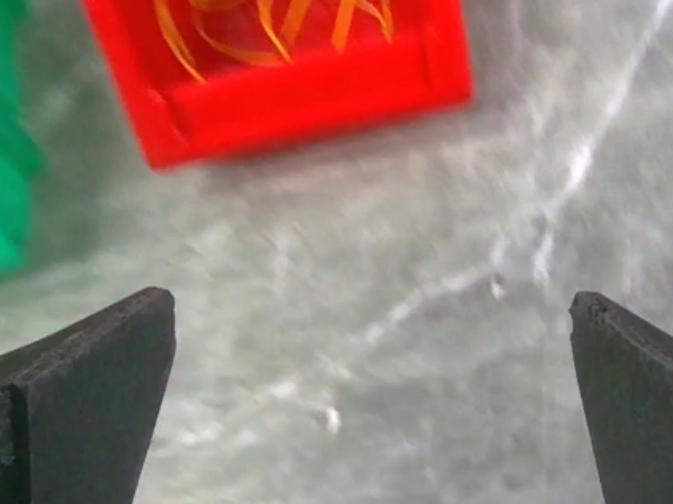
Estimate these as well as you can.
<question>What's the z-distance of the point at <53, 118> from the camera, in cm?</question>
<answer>about 30.4cm</answer>
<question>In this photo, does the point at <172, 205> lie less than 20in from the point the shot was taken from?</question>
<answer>yes</answer>
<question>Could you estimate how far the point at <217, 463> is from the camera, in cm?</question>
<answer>about 23.3cm</answer>
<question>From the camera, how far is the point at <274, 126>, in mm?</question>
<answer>about 248mm</answer>
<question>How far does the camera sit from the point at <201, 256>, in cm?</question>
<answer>about 26.5cm</answer>
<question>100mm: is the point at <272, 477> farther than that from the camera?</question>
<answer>yes</answer>
